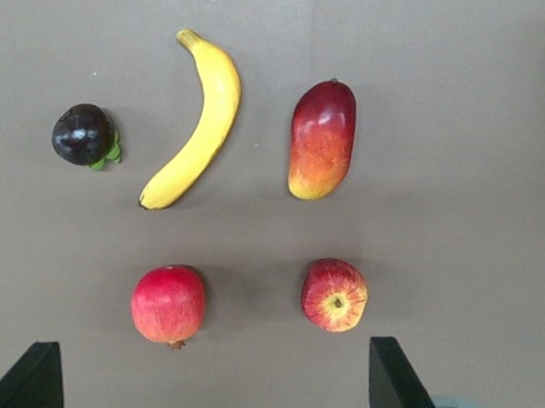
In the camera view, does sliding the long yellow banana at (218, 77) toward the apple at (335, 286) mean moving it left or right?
Right.
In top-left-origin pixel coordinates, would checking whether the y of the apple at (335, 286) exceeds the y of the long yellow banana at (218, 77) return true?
Yes.
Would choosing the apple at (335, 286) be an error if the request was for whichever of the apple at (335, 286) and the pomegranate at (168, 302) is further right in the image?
No.
